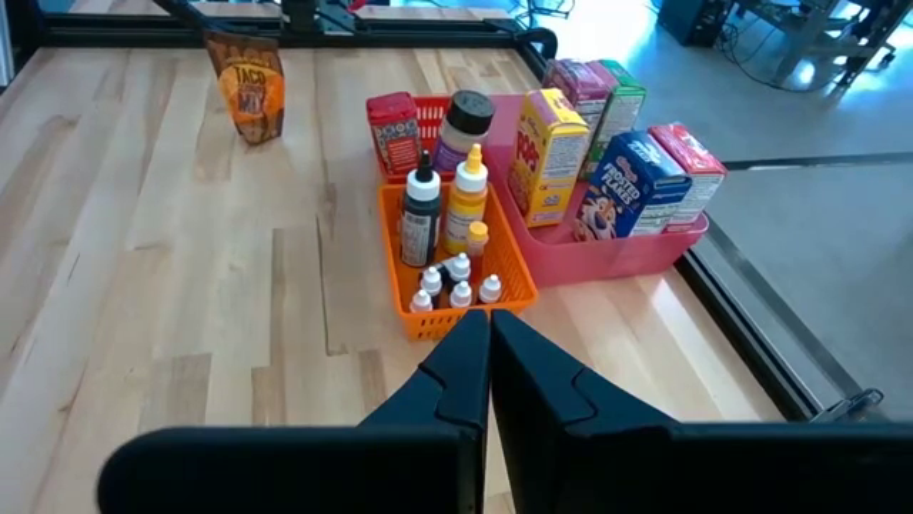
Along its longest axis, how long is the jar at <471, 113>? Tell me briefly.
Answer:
At its longest, the jar at <471, 113> measures roughly 0.078 m.
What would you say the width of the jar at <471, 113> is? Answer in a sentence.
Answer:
A gripper closing on the jar at <471, 113> needs an opening of about 0.044 m.
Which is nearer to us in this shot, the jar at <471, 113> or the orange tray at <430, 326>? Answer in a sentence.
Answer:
Between the jar at <471, 113> and the orange tray at <430, 326>, the one more in the foreground is the orange tray.
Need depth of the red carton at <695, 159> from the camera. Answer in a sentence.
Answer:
Relative to the camera, the red carton at <695, 159> sits at a depth of 0.402 m.
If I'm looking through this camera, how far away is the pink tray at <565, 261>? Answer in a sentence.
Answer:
The camera is separated from the pink tray at <565, 261> by 0.422 m.
